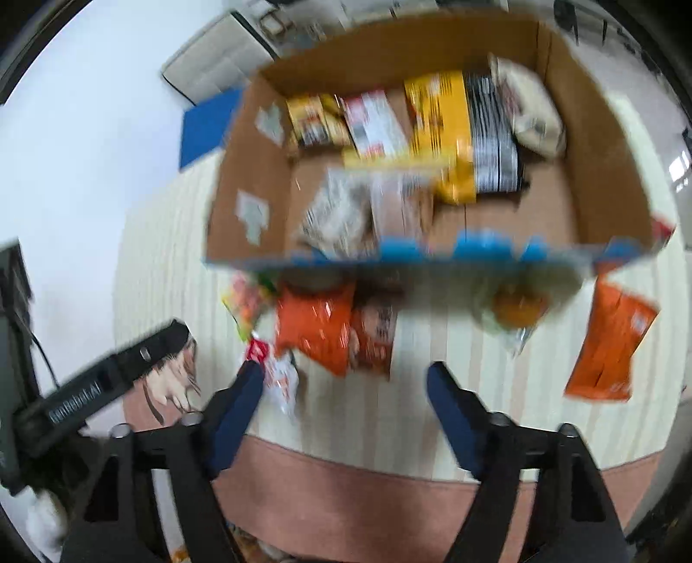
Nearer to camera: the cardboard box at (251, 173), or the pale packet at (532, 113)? the pale packet
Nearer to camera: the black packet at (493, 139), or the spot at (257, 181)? the black packet at (493, 139)
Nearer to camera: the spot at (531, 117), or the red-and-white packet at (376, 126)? the spot at (531, 117)
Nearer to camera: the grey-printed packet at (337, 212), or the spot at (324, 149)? the grey-printed packet at (337, 212)
